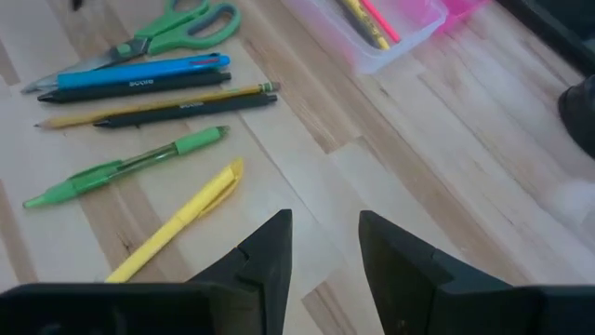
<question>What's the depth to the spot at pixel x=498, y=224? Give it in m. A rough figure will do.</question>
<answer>0.27 m or so.</answer>
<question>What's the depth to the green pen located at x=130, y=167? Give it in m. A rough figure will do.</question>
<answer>0.22 m or so.</answer>
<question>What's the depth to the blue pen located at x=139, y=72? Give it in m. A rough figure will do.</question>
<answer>0.25 m or so.</answer>
